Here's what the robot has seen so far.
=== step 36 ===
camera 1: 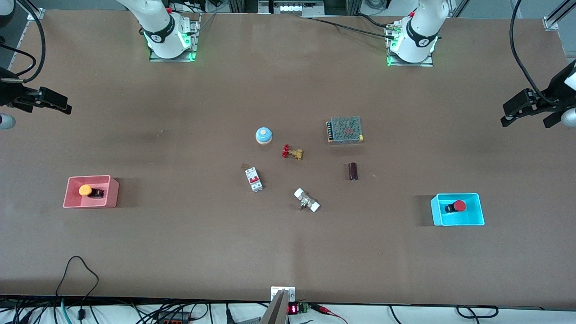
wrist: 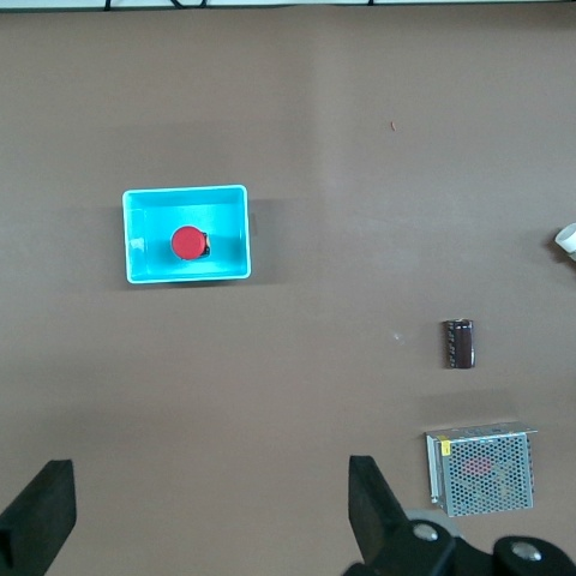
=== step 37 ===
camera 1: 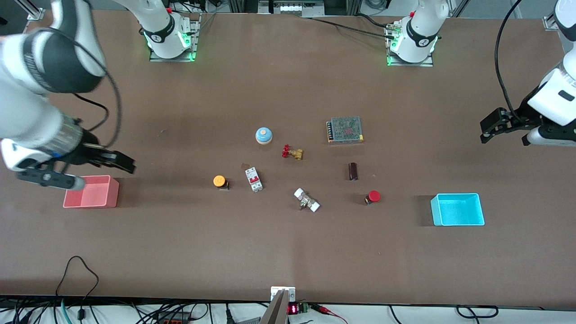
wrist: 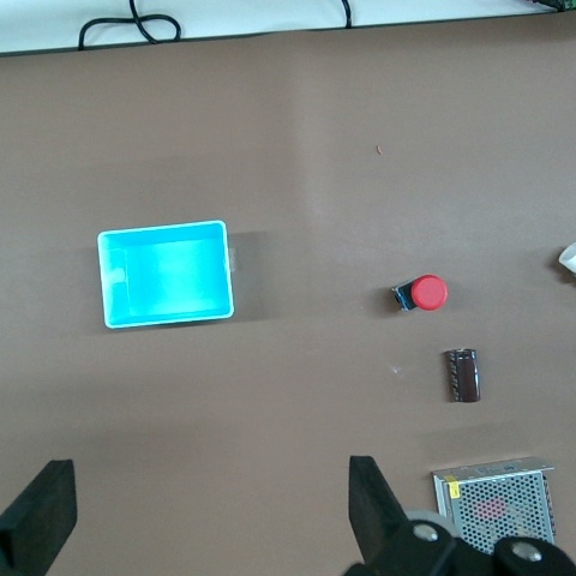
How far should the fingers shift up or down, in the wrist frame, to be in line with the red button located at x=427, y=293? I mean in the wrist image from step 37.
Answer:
32 millimeters up
